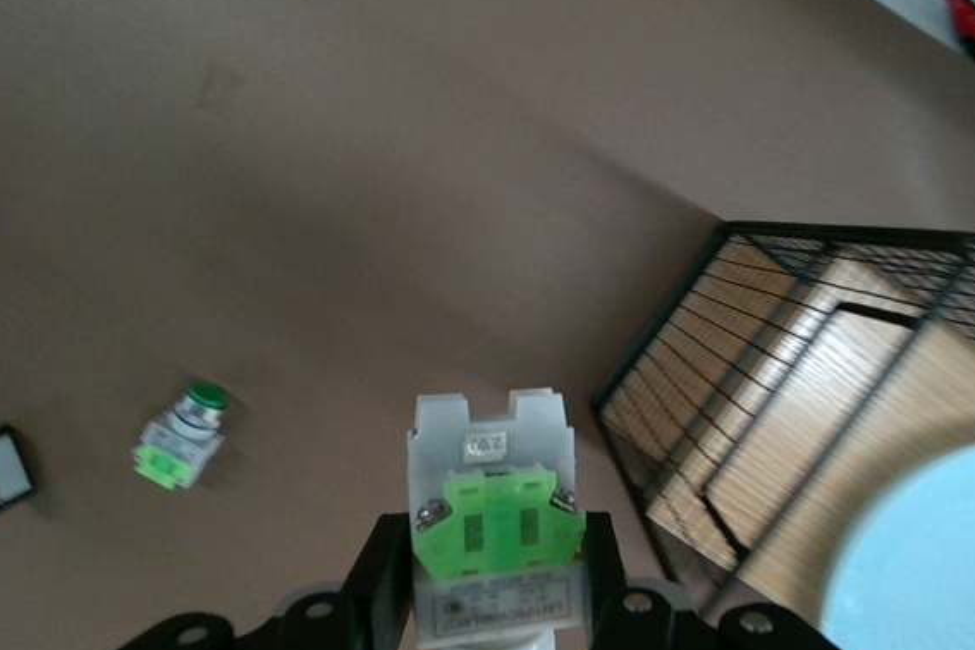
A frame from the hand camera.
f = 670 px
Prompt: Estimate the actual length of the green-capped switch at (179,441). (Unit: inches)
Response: 2.7in

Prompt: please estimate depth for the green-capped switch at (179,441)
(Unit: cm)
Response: 42.0cm

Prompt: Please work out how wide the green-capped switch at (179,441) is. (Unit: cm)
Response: 4.2cm

